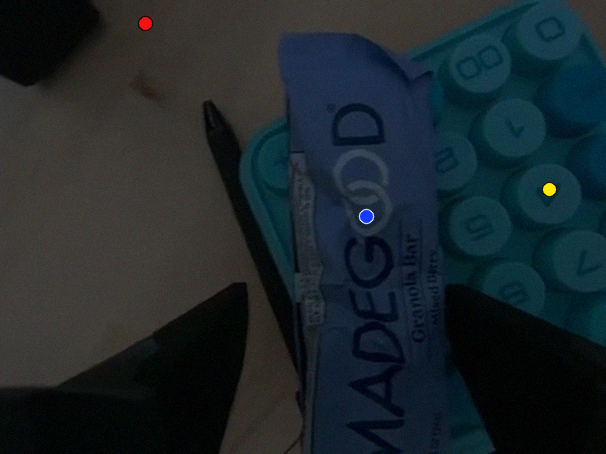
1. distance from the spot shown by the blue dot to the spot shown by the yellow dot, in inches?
Approximately 2.0 inches
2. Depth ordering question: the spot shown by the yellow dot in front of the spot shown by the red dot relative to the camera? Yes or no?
Yes
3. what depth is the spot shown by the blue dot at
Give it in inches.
Approximately 3.7 inches
